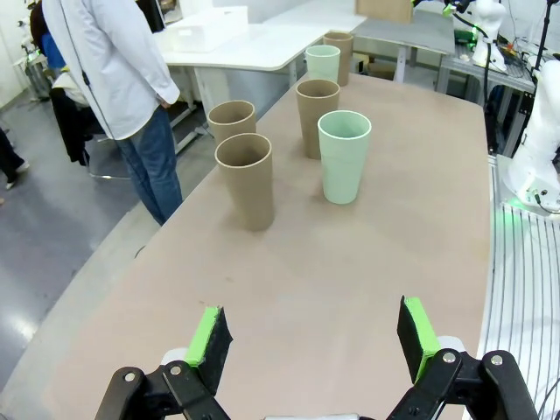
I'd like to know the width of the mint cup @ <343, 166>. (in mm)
I'd say 76 mm.

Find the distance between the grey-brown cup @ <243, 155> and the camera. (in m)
Around 0.522 m.

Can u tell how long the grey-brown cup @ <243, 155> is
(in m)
0.167 m end to end.

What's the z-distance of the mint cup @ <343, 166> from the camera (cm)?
It's about 52.4 cm away.

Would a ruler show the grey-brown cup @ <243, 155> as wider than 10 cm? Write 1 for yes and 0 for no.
0

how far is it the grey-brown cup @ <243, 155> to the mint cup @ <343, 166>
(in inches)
Around 6.6 in.

